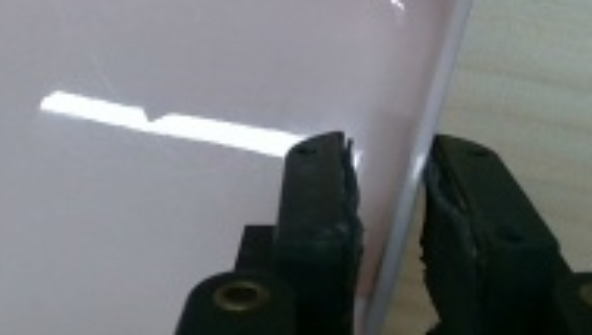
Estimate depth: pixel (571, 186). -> 19.3 centimetres
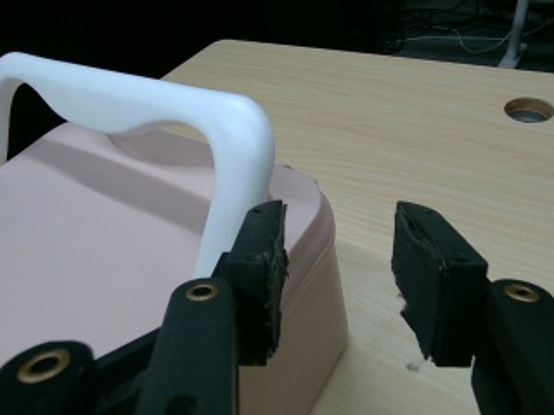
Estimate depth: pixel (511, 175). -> 33.4 centimetres
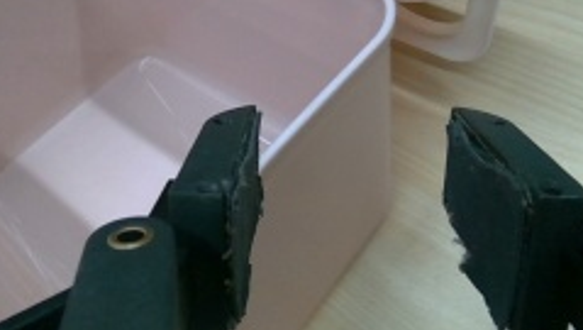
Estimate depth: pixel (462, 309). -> 23.4 centimetres
